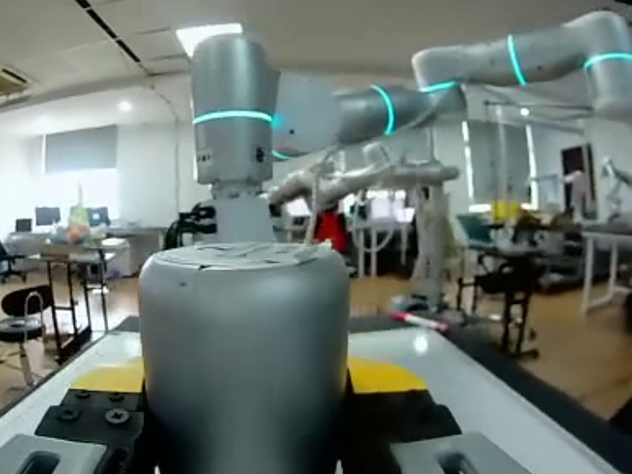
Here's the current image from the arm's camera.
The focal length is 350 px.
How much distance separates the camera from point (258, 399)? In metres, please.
0.07 metres
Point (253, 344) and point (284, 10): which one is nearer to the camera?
point (253, 344)
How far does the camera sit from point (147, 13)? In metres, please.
2.15 metres
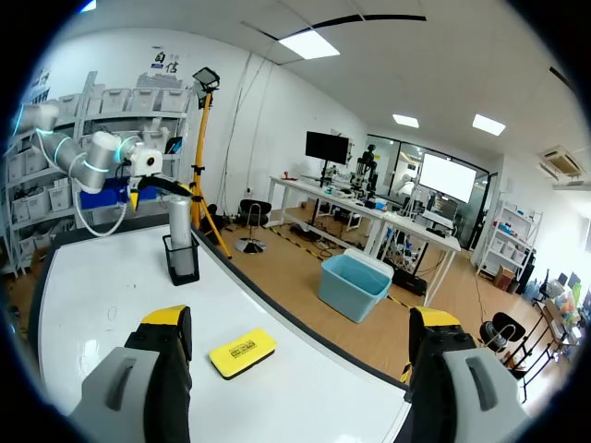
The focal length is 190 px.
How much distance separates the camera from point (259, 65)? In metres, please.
2.19 metres
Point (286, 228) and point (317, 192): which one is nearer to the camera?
point (317, 192)
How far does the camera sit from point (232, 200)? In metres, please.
2.83 metres
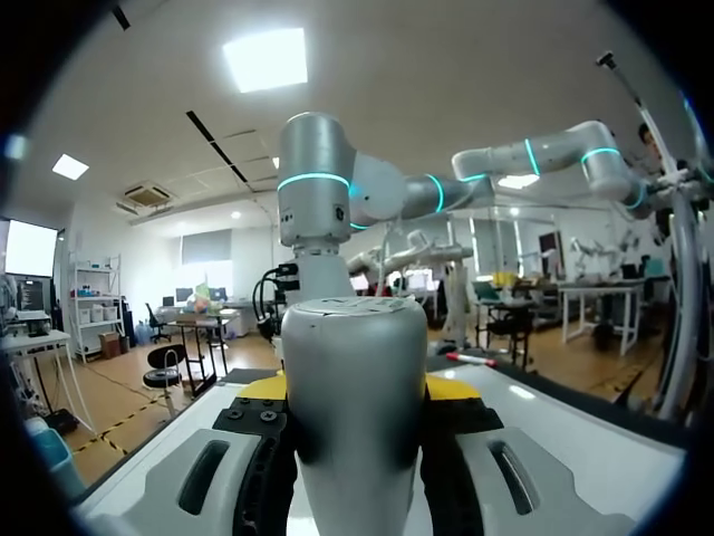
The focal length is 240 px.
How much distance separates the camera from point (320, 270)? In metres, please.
0.28 metres
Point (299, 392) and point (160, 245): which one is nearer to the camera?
point (299, 392)
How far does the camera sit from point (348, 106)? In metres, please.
1.86 metres
